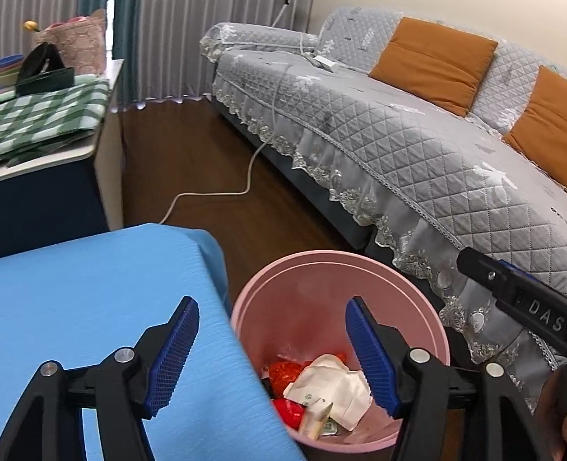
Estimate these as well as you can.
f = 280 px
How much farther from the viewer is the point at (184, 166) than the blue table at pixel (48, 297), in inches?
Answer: Approximately 33.4 inches.
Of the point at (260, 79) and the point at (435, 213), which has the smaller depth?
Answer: The point at (435, 213).
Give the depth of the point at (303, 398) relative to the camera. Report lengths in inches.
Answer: Approximately 15.0 inches.
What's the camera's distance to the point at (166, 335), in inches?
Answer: Approximately 3.3 inches.
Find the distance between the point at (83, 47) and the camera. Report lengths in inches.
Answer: Approximately 18.5 inches.
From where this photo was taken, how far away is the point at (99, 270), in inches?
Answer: Approximately 9.0 inches.
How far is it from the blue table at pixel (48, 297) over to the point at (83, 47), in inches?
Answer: Approximately 27.1 inches.
